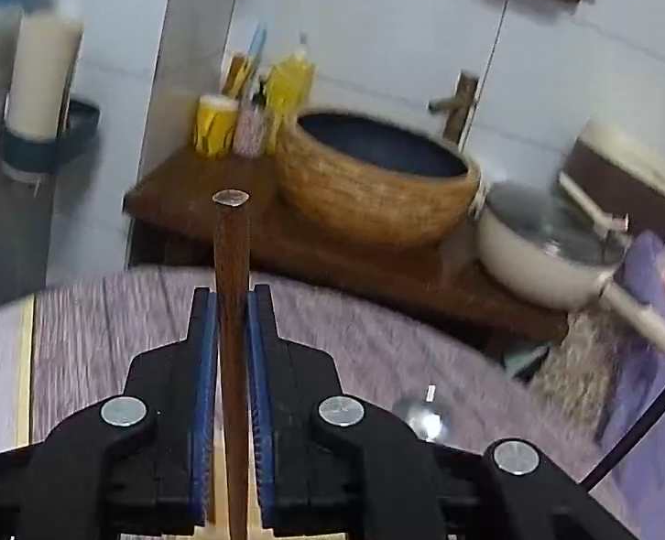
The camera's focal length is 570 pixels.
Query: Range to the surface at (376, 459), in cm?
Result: 7.0
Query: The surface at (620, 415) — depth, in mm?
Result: 876
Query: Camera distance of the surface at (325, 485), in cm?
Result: 7.0
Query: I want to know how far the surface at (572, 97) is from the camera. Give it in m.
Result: 1.179
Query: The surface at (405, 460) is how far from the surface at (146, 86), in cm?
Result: 90.7
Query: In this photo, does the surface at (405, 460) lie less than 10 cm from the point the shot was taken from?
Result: Yep
